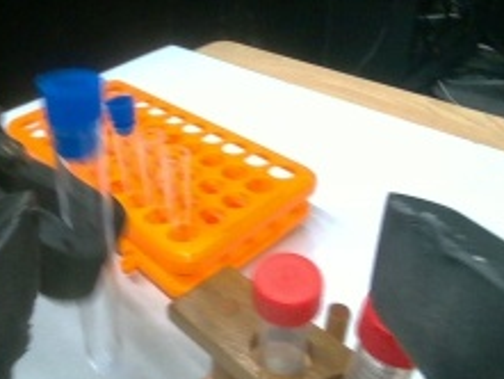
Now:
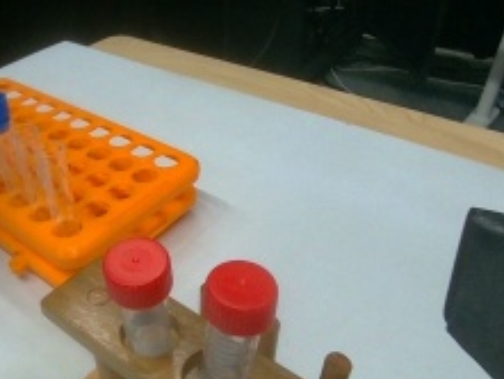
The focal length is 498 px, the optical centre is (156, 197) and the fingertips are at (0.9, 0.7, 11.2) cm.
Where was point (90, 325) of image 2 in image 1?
[217, 334]
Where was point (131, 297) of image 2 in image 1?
[277, 314]
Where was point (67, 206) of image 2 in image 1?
[183, 211]
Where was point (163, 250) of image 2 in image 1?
[314, 270]
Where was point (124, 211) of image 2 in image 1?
[239, 220]
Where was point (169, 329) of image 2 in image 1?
[303, 350]
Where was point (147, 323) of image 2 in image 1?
[283, 340]
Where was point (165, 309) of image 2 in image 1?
[305, 330]
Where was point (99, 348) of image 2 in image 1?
[226, 358]
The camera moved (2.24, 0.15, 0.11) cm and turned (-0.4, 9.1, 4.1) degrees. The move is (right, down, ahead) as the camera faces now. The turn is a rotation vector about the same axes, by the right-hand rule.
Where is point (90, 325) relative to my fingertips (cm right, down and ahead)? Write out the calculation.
Same point in image 1: (217, 334)
Lens distortion: small
Corrected for the turn = (217, 334) rotated by (0.4, -9.1, -4.1) degrees = (147, 327)
Parallax in x = 147 − 90 = 57 px
Pixels from centre = 147 − 156 = -9 px
Depth = (focal length × move right − pixels from centre × move ahead) ÷ parallax = (498 × 2.24 − (-9) × 0.11) ÷ 57 = (1115.52 − (-0.99)) ÷ 57 = 1116.51 ÷ 57 = 19.6 cm
Right of the camera = (x − centre x) × depth ÷ focal length = (90 − 156) × 19.6 ÷ 498 = -2.6 cm
Down from the camera = (y − centre y) × depth ÷ focal length = (325 − 197) × 19.6 ÷ 498 = 5.0 cm
Offset = (right, down, depth) − fingertips = (-2.6, 5.0, 19.6) − (0.9, 0.7, 11.2) = (-3.5, 4.3, 8.4) cm
Between the fingers? no
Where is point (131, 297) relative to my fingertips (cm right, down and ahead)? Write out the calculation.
Same point in image 1: (277, 314)
Lens distortion: small
Corrected for the turn = (277, 314) rotated by (0.4, -9.1, -4.1) degrees = (203, 301)
Parallax in x = 203 − 131 = 72 px
Pixels from centre = 203 − 156 = 47 px
Depth = (focal length × move right − pixels from centre × move ahead) ÷ parallax = (498 × 2.24 − 47 × 0.11) ÷ 72 = (1115.52 − 5.17) ÷ 72 = 1110.35 ÷ 72 = 15.4 cm
Right of the camera = (x − centre x) × depth ÷ focal length = (131 − 156) × 15.4 ÷ 498 = -0.8 cm
Down from the camera = (y − centre y) × depth ÷ focal length = (297 − 197) × 15.4 ÷ 498 = 3.1 cm
Offset = (right, down, depth) − fingertips = (-0.8, 3.1, 15.4) − (0.9, 0.7, 11.2) = (-1.7, 2.4, 4.2) cm
Between the fingers? no
